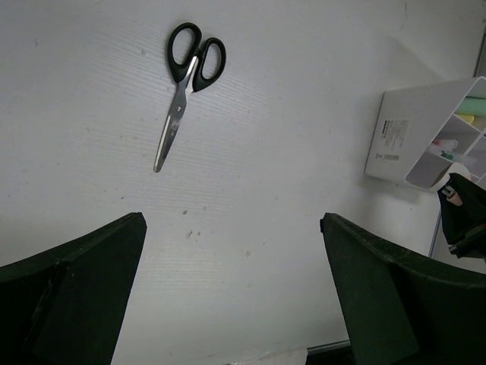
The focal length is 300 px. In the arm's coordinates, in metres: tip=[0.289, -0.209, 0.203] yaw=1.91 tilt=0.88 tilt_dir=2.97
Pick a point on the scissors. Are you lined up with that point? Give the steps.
Scissors: at (191, 68)
Where the gripper would land if lowered straight down: (147, 180)
Offset right in the picture ≈ 0.050 m
Offset up in the picture ≈ 0.117 m
Picture right, in the arm's axes = (cos(yaw), sin(yaw)) = (cos(1.91), sin(1.91)) = (-0.333, 0.943)
Picture up, in the arm's axes = (-sin(yaw), cos(yaw)) = (-0.943, -0.333)
Move = offset right * picture right + offset up * picture up = 0.050 * (-0.333, 0.943) + 0.117 * (-0.943, -0.333) = (-0.127, 0.008) m
Target = tip + move = (0.289, -0.209) + (-0.127, 0.008) = (0.162, -0.201) m
Length of the move = sqrt((-0.127)^2 + 0.008^2) = 0.127 m
Lined up (within 0.02 m)? 0.127 >= 0.02, so no
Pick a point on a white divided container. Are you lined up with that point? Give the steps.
White divided container: at (418, 115)
Where the gripper would land if lowered straight down: (147, 180)
Offset right in the picture ≈ 0.367 m
Offset up in the picture ≈ 0.074 m
Picture right, in the arm's axes = (cos(yaw), sin(yaw)) = (cos(1.91), sin(1.91)) = (-0.333, 0.943)
Picture up, in the arm's axes = (-sin(yaw), cos(yaw)) = (-0.943, -0.333)
Move = offset right * picture right + offset up * picture up = 0.367 * (-0.333, 0.943) + 0.074 * (-0.943, -0.333) = (-0.192, 0.321) m
Target = tip + move = (0.289, -0.209) + (-0.192, 0.321) = (0.097, 0.112) m
Length of the move = sqrt((-0.192)^2 + 0.321^2) = 0.374 m
Lined up (within 0.02 m)? 0.374 >= 0.02, so no
